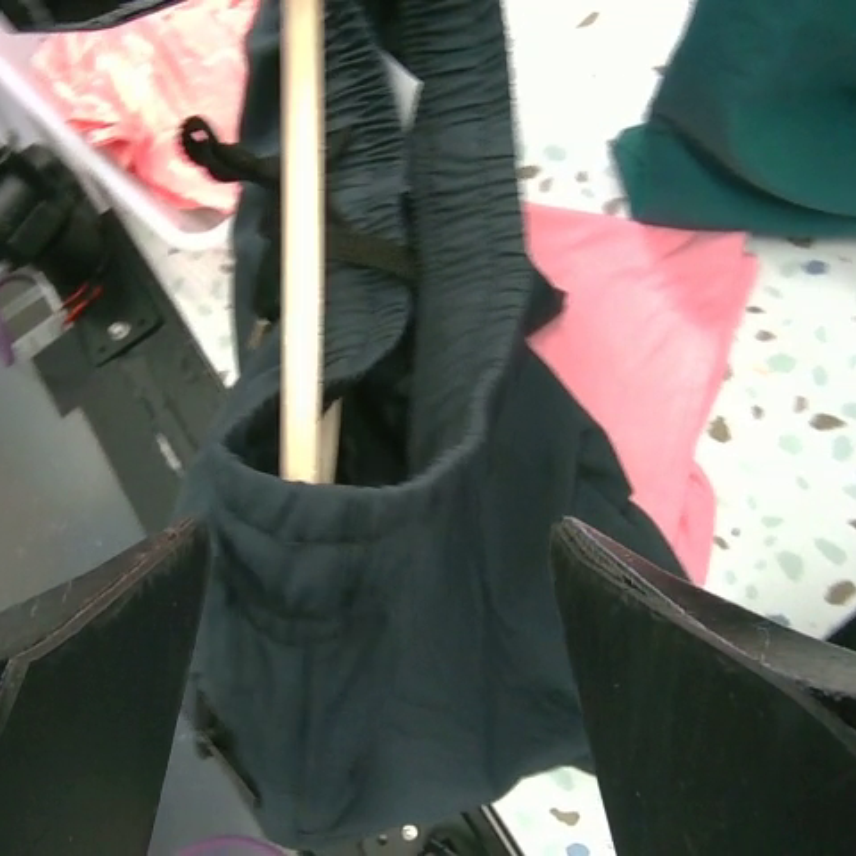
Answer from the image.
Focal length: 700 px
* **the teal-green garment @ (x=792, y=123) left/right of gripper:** right
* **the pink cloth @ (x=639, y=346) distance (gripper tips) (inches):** 15.7
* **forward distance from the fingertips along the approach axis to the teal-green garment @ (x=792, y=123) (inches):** 12.1
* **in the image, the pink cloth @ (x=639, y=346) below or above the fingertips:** above
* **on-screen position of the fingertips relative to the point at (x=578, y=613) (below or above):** above
